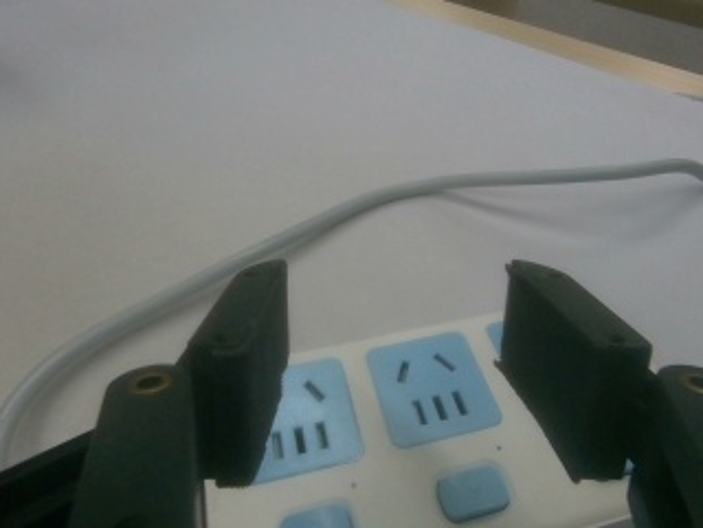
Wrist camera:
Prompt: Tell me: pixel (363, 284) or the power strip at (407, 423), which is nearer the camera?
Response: The power strip at (407, 423).

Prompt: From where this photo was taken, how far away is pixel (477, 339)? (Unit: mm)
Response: 157 millimeters.

